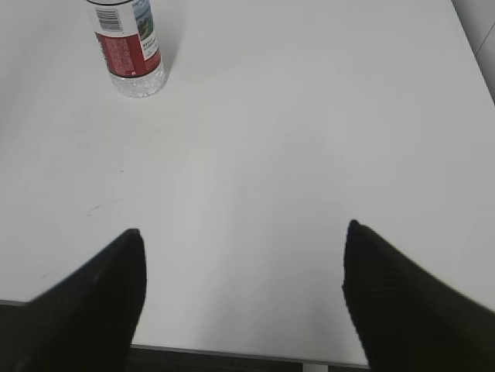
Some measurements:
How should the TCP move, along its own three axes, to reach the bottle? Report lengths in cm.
left: 11.6, up: 5.0 and forward: 31.0
